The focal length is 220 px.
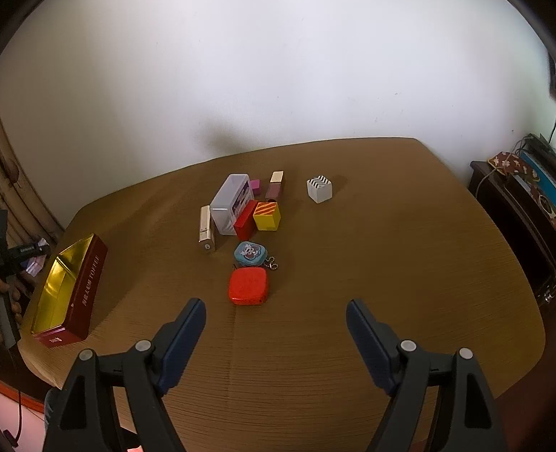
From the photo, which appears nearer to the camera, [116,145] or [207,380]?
[207,380]

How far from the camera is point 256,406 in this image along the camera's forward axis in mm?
162

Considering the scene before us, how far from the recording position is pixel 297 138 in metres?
0.511

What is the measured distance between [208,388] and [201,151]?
52.2 cm

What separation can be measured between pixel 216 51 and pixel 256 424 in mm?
620

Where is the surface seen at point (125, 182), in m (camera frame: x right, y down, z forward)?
(-0.488, -0.146, 0.573)

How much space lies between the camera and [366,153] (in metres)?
0.441

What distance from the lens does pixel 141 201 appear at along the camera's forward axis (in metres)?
0.495

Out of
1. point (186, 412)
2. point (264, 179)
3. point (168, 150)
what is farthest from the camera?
point (168, 150)

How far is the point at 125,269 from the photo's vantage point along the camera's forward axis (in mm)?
334

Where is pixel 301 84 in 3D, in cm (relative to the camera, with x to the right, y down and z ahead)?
(5.2, -31.7, 41.8)

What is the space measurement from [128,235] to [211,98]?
0.362m

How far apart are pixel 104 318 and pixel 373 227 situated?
45.7cm

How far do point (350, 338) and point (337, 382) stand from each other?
49mm

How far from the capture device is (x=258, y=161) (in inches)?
19.45

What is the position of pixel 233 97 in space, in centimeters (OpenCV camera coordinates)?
(-10.2, -29.5, 43.8)

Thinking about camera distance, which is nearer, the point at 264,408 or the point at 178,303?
the point at 264,408

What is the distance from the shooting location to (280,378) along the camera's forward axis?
181 mm

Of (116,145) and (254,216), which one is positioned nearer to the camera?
(254,216)

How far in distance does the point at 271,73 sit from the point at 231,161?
235 mm

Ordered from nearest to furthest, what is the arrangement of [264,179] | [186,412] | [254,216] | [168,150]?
[186,412] → [254,216] → [264,179] → [168,150]

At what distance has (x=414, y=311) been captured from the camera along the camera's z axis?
0.197 m

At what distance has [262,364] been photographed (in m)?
0.195
